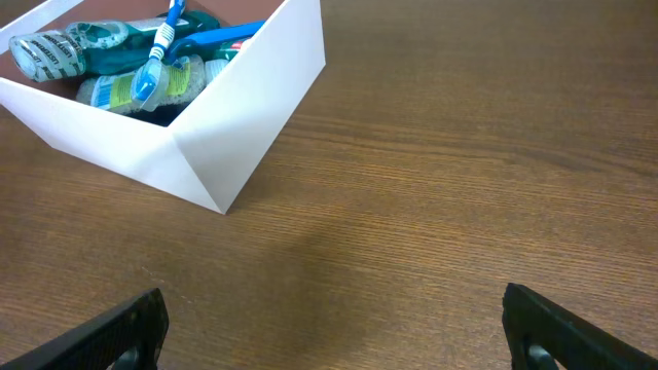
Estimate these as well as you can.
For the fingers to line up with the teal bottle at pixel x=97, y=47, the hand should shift eighteen centimetres to the left.
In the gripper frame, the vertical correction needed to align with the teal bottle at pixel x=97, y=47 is six centimetres up.
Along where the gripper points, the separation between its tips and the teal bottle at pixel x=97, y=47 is twenty centimetres.
